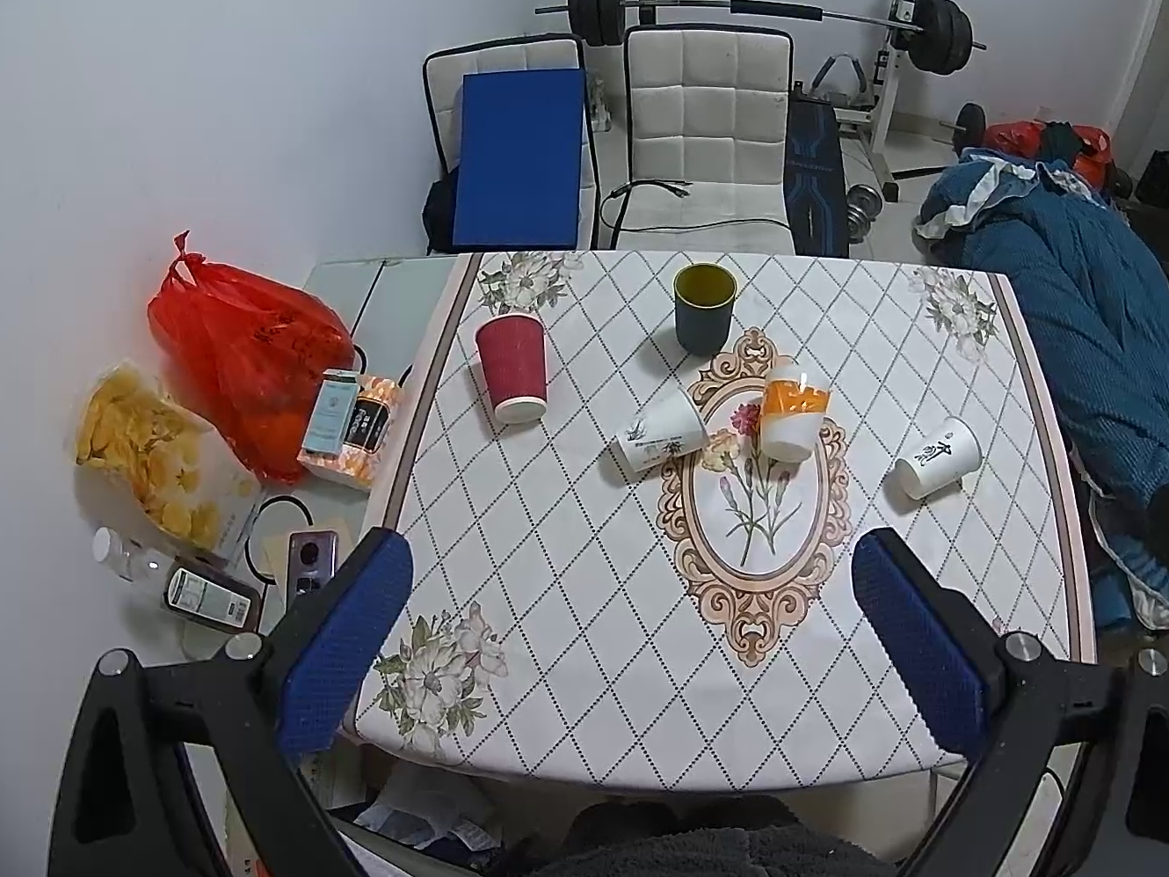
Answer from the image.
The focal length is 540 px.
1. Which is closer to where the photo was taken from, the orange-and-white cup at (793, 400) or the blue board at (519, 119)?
Closer: the orange-and-white cup
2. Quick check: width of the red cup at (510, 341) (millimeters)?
About 73 millimeters across.
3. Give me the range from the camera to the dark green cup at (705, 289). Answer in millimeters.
634 millimeters or so.
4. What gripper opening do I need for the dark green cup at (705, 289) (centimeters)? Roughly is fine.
roughly 7 centimeters
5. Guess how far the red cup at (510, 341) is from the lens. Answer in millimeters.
Around 617 millimeters.
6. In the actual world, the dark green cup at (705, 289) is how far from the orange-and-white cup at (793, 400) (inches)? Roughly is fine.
Looks like 7 inches.
